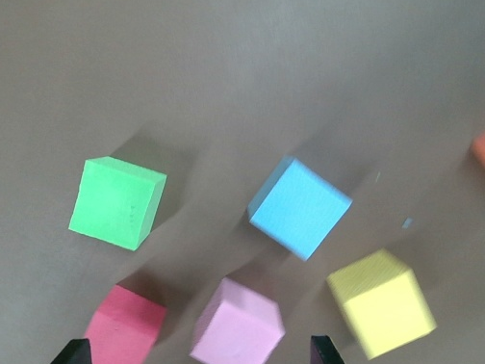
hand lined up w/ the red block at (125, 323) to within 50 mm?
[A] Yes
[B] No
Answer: [B] No
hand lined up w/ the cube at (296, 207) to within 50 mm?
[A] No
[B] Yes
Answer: [A] No
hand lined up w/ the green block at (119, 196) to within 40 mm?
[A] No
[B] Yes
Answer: [A] No
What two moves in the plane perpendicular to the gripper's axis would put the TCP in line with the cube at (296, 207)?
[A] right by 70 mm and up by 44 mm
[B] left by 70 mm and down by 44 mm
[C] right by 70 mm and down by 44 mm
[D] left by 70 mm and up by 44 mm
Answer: [A] right by 70 mm and up by 44 mm
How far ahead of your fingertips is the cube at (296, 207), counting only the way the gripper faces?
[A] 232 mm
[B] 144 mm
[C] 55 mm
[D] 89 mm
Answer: [B] 144 mm
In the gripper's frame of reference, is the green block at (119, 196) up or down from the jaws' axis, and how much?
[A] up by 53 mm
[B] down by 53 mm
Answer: [A] up by 53 mm
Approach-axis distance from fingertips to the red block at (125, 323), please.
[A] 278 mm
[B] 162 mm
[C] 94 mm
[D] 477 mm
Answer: [B] 162 mm
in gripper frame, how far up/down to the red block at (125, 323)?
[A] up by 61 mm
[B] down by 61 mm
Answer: [B] down by 61 mm
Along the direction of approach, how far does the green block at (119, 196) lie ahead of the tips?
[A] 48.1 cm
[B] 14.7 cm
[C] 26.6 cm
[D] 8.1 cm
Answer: [B] 14.7 cm
